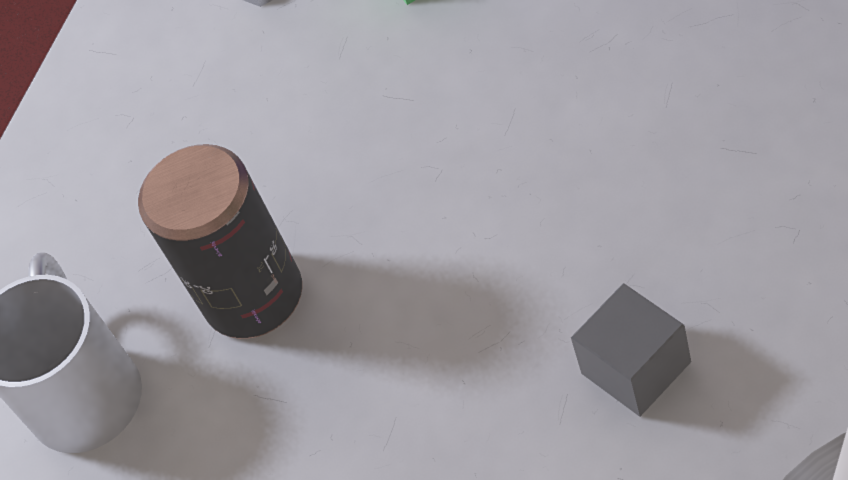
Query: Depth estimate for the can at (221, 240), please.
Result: 98.0 cm
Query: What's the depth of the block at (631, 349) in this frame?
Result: 95.6 cm
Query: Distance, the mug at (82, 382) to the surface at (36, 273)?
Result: 7.9 cm
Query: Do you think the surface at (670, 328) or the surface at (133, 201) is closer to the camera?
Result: the surface at (670, 328)
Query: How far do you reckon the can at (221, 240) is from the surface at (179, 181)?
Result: 4.4 cm
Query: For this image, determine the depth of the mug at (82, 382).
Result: 100.1 cm
